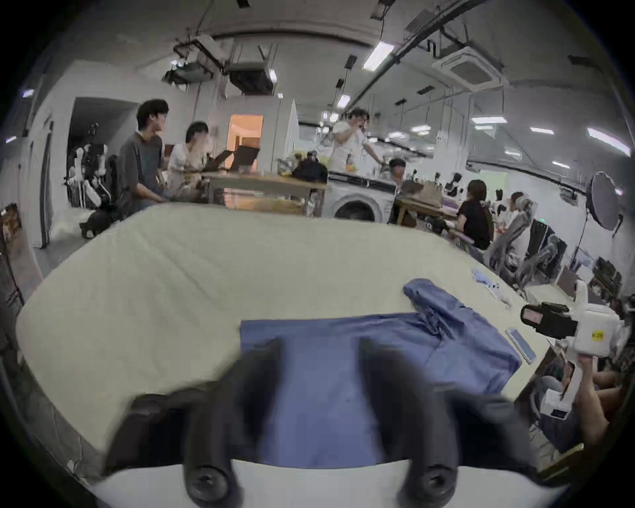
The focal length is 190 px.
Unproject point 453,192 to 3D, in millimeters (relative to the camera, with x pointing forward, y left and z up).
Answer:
(3451, -3111, 1418)

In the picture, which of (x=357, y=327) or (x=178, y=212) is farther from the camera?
(x=178, y=212)

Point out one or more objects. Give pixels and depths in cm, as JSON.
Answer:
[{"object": "shirt", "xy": [464, 350], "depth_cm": 29.7}]

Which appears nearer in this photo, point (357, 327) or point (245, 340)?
point (245, 340)

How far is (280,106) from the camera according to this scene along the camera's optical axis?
466.8 cm

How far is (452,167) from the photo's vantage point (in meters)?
4.99

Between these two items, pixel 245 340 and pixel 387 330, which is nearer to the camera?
pixel 245 340

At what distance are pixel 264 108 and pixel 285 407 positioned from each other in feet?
21.96

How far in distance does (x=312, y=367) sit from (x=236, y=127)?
670.2cm

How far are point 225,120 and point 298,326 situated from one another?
22.075 ft

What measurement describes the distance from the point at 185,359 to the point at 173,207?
87.0cm

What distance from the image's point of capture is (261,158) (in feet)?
17.63

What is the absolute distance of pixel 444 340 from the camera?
12.84 inches

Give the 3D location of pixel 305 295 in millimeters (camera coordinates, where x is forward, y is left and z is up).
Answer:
(412, 27, -90)

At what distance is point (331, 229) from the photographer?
0.87 m

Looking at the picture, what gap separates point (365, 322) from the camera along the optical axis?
1.162ft

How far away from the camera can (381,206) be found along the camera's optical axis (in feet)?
4.87

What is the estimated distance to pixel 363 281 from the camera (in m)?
0.51
